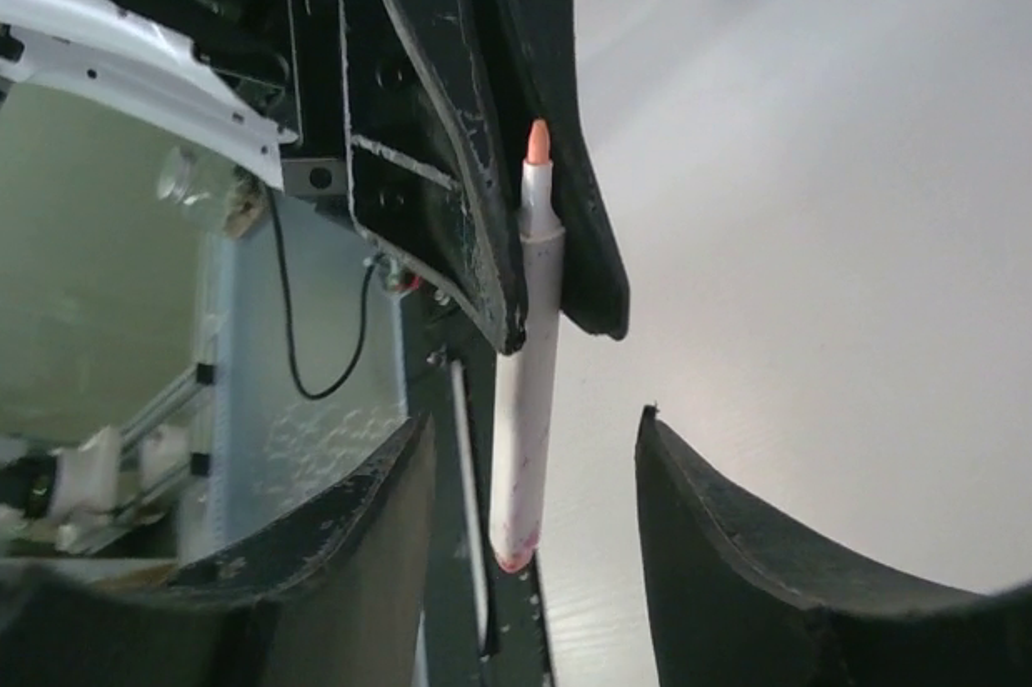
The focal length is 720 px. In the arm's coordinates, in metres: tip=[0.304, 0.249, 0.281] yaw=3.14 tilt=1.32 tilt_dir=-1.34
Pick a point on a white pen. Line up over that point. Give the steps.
White pen: pixel (526, 367)
Spot straight below the gripper: (920, 525)
Error right in the picture ≈ 0.001 m
Error up in the picture ≈ 0.013 m
Picture right, in the arm's axes = (cos(yaw), sin(yaw)) = (cos(3.14), sin(3.14)) = (-1.000, 0.002)
Picture up, in the arm's axes = (-sin(yaw), cos(yaw)) = (-0.002, -1.000)
Move = error right × picture right + error up × picture up = 0.001 × (-1.000, 0.002) + 0.013 × (-0.002, -1.000) = (-0.001, -0.013) m
New position = tip + move = (0.304, 0.249) + (-0.001, -0.013) = (0.303, 0.236) m
Distance to move = √((-0.001)² + (-0.013)²) = 0.013 m
Lined up to begin with (within 0.02 m)? 0.013 < 0.02, so yes
